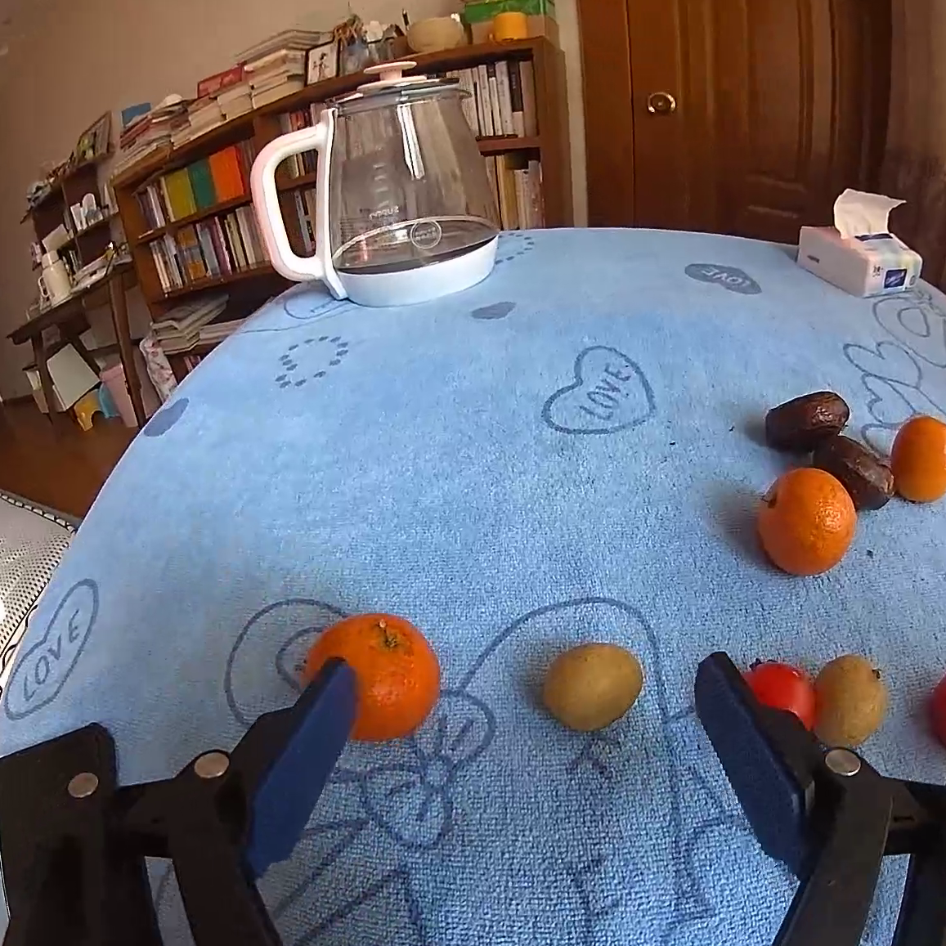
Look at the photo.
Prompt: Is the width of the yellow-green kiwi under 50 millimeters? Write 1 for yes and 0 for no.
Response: 1

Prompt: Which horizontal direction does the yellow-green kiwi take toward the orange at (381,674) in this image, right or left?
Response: left

